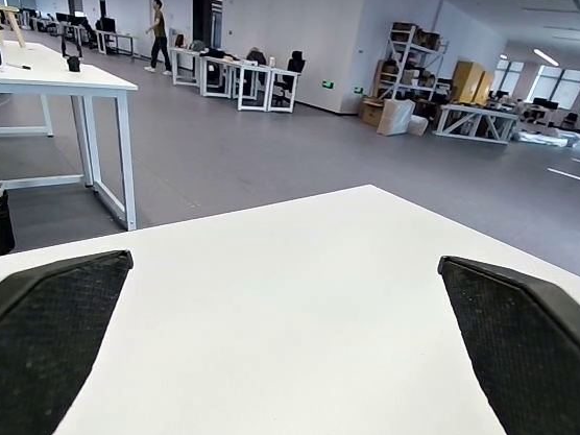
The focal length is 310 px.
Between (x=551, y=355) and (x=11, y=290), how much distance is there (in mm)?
104

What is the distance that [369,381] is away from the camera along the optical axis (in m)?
0.247

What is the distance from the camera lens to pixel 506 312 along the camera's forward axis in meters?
0.068

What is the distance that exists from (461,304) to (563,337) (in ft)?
0.101

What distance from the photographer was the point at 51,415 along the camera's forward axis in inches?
2.56

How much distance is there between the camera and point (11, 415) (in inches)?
2.15

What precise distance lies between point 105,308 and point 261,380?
181 mm

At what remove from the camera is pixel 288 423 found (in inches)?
8.23

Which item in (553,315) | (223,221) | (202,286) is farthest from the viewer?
(223,221)

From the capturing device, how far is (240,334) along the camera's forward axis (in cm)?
27.1

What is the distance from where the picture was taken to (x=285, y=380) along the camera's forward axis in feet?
0.778

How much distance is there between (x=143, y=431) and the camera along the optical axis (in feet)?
0.625

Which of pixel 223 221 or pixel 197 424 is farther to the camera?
pixel 223 221

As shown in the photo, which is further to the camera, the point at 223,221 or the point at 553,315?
the point at 223,221

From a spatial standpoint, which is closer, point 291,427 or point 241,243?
point 291,427

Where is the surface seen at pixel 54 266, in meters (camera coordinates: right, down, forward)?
(-0.054, 0.011, 0.073)

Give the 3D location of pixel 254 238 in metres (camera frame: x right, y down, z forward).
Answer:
(-0.048, 0.028, 0.420)

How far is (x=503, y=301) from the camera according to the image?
0.069m

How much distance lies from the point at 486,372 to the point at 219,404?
193 mm

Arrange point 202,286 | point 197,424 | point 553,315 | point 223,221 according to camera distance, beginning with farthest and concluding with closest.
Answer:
point 223,221, point 202,286, point 197,424, point 553,315

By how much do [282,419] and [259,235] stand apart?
251mm

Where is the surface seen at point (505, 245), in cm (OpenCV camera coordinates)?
(36.0, 4.8, 52.6)

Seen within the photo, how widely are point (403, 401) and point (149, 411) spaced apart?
182mm
